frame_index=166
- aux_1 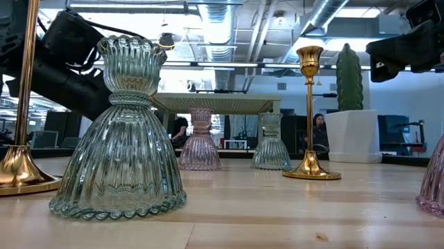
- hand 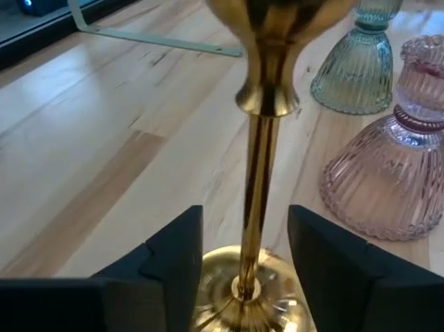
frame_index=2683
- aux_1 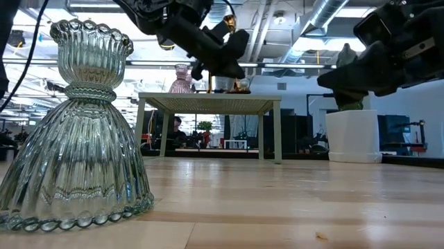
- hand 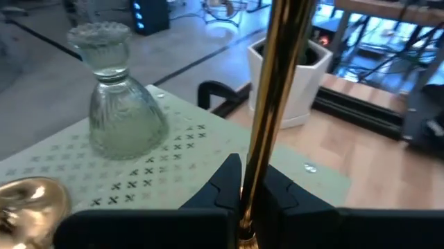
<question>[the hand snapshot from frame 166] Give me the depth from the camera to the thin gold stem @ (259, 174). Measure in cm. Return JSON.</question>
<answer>{"value_cm": 7.3}</answer>
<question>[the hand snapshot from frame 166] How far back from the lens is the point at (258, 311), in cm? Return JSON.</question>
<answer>{"value_cm": 13.1}</answer>
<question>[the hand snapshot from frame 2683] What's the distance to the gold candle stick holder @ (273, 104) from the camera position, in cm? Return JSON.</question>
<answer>{"value_cm": 5.7}</answer>
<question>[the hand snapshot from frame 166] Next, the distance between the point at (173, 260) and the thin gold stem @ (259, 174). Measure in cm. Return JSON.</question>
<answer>{"value_cm": 2.8}</answer>
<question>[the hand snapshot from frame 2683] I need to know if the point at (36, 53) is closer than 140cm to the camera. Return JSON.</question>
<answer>{"value": false}</answer>
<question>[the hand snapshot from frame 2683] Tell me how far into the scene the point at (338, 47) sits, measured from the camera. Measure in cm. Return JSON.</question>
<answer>{"value_cm": 165.1}</answer>
